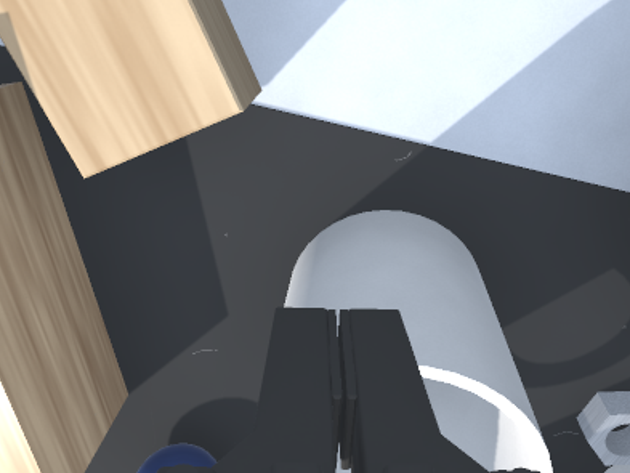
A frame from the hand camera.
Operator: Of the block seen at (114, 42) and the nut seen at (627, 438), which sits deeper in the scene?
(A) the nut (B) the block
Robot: (A) the nut
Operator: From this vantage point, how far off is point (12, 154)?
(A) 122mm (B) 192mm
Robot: (B) 192mm
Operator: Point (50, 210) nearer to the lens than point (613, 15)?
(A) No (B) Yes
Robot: (A) No
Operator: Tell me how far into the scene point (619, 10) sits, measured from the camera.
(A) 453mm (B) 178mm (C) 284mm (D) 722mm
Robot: (B) 178mm
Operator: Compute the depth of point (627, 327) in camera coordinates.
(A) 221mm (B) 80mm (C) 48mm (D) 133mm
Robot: (A) 221mm
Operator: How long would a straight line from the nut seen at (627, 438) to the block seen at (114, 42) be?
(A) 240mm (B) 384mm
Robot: (A) 240mm
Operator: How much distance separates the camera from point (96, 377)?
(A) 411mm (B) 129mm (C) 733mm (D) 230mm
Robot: (D) 230mm
